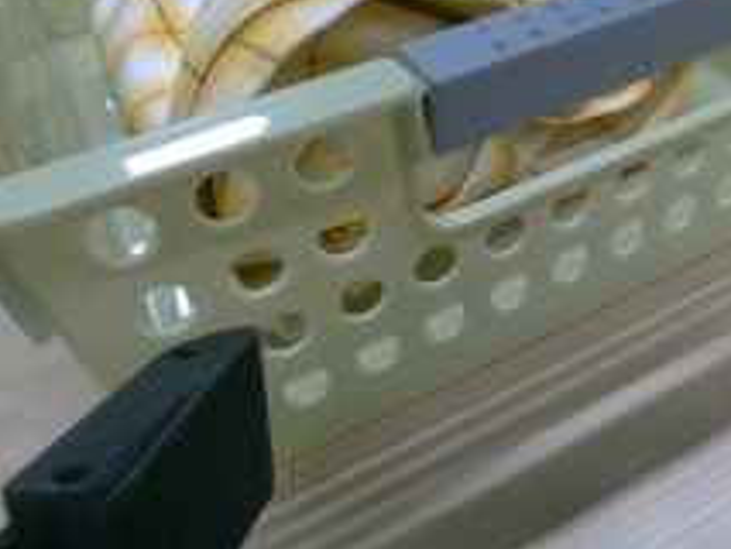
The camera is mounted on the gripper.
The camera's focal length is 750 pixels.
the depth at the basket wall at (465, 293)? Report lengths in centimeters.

Around 14.6 cm.

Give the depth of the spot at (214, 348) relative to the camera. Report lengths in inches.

3.6 in or so.

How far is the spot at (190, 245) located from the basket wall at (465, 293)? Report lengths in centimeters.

I get 5.5 cm.

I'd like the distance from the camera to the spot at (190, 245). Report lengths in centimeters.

Around 11.5 cm.

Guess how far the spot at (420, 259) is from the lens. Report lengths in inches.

I'd estimate 5.3 in.

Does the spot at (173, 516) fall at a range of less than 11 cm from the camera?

Yep

